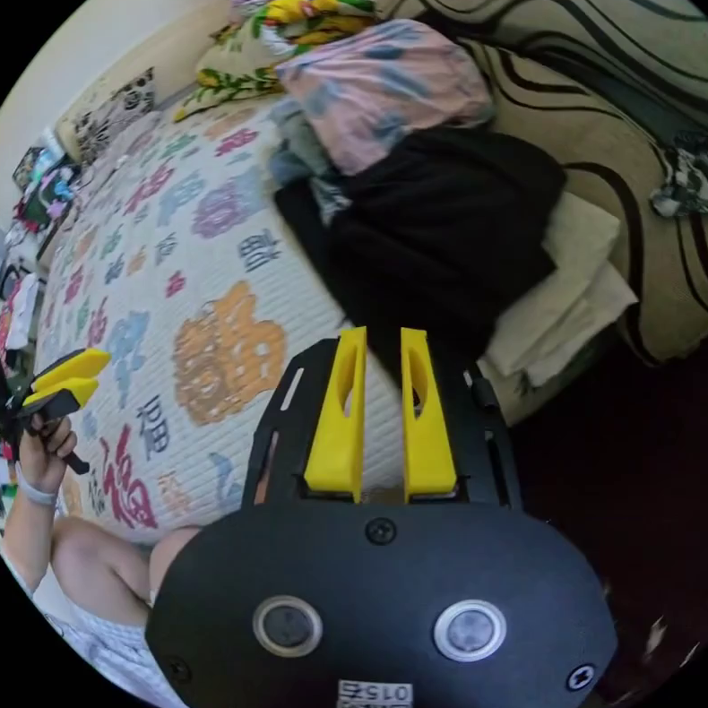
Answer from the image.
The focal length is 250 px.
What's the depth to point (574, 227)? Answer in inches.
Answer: Around 6.9 inches.
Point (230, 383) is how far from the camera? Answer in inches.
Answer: The camera is 11.7 inches from point (230, 383).
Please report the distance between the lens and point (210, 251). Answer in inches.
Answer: I'd say 14.1 inches.
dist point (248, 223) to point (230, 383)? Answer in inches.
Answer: That's roughly 10.0 inches.
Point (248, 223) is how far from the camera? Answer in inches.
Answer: 14.2 inches.
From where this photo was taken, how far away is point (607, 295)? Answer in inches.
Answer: About 6.9 inches from the camera.
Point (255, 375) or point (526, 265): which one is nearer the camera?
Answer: Point (526, 265) is closer.
